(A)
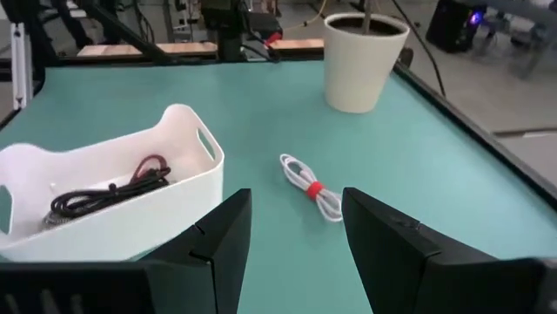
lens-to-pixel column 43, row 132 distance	17 in
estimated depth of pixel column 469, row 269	2 in
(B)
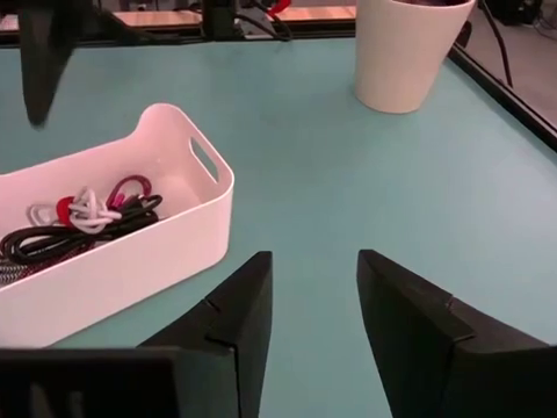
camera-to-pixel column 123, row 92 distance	19 in
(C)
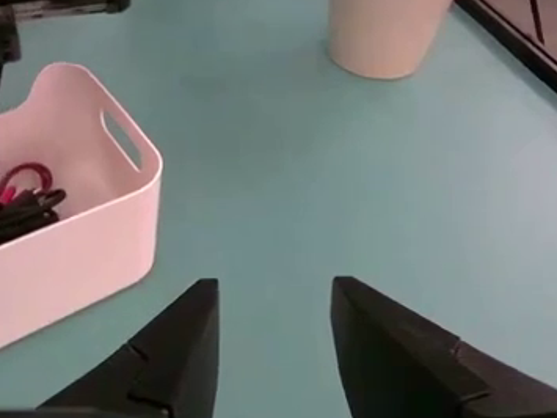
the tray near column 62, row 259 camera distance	10 in
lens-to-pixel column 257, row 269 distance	13 in
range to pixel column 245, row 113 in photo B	19 in
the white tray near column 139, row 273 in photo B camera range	10 in
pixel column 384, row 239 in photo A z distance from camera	3 in
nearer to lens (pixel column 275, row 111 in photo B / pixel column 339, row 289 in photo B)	pixel column 339, row 289 in photo B
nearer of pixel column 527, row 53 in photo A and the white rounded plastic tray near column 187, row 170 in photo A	the white rounded plastic tray near column 187, row 170 in photo A
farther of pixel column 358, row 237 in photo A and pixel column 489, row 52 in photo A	pixel column 489, row 52 in photo A
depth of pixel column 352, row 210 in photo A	4 in
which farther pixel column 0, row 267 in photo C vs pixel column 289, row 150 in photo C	pixel column 289, row 150 in photo C
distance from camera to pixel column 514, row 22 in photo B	112 in
